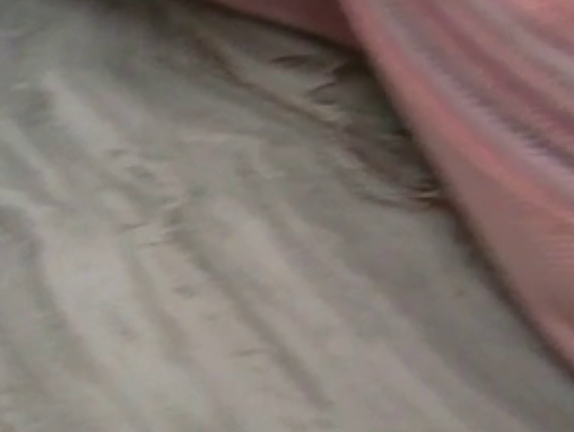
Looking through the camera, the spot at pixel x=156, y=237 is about 0.140 m away.
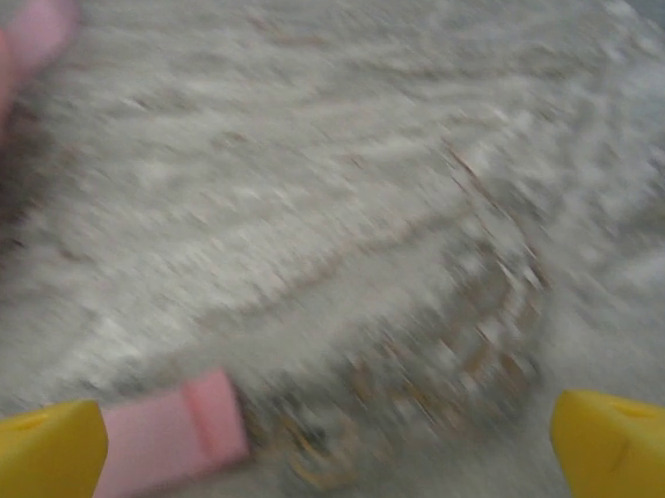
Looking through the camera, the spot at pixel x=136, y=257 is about 0.167 m away.
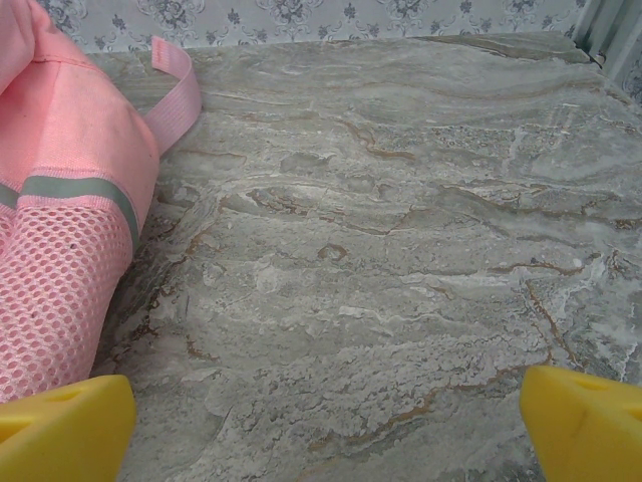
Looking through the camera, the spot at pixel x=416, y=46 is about 0.364 m away.
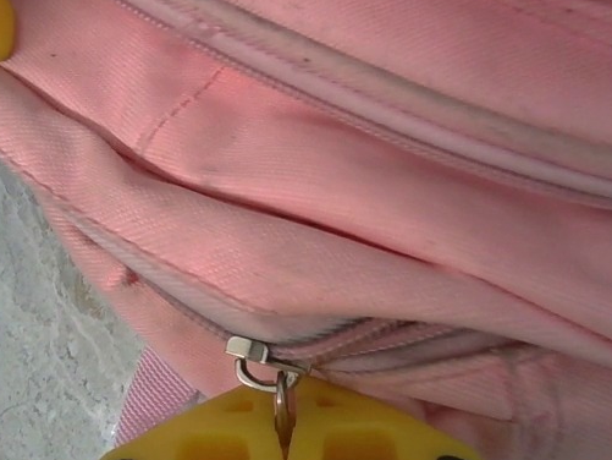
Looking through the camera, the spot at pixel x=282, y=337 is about 0.068 m away.
